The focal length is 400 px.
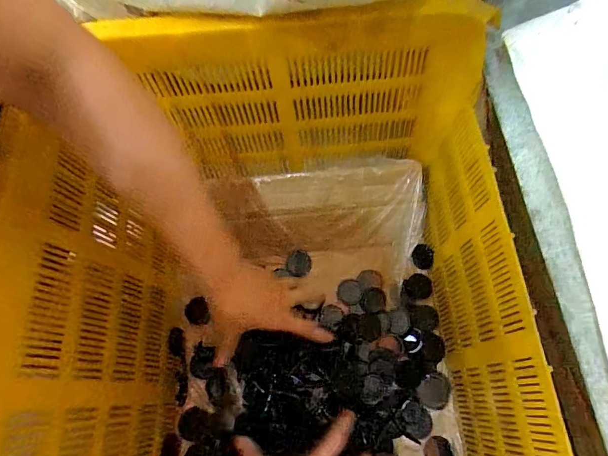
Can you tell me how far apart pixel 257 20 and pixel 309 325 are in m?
0.312

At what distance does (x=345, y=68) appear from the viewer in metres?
0.401

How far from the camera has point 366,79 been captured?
0.413 metres

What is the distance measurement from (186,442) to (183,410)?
3.4 centimetres

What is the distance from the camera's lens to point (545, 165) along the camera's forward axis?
33.0cm

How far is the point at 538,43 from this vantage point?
335 millimetres

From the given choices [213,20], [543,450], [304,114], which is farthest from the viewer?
[304,114]

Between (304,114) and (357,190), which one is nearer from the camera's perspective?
(304,114)

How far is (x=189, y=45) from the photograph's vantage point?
0.384 meters

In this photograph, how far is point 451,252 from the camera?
18.18 inches

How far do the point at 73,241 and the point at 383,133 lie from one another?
0.348m

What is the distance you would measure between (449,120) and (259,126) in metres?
0.225

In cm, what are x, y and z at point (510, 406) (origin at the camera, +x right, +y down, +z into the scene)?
(19.2, 16.6, 35.5)

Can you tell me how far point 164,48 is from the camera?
0.388 metres

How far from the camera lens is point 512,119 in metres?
0.360

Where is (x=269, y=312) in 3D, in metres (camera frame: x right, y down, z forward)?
(-0.036, 0.090, 0.429)

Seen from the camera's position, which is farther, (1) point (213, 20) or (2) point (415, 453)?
(2) point (415, 453)

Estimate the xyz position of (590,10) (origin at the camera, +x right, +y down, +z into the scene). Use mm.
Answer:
(242, -184, 316)

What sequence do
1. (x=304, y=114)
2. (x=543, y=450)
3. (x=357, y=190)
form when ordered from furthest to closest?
(x=357, y=190)
(x=304, y=114)
(x=543, y=450)

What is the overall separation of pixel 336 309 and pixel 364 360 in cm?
7.4

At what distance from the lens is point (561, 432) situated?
0.970 ft

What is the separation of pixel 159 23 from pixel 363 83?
0.664ft

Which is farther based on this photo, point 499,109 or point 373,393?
point 373,393
